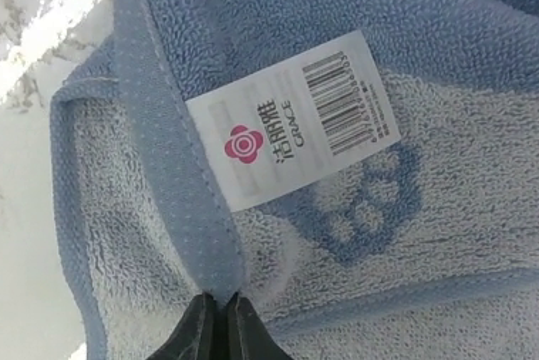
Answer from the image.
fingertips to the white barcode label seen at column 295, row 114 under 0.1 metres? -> yes
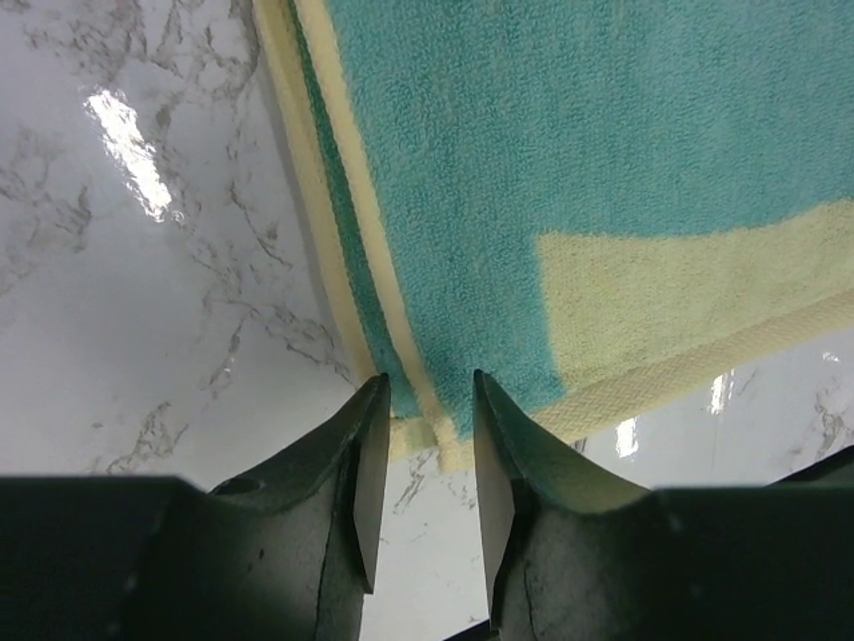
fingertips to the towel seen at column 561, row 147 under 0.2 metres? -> yes
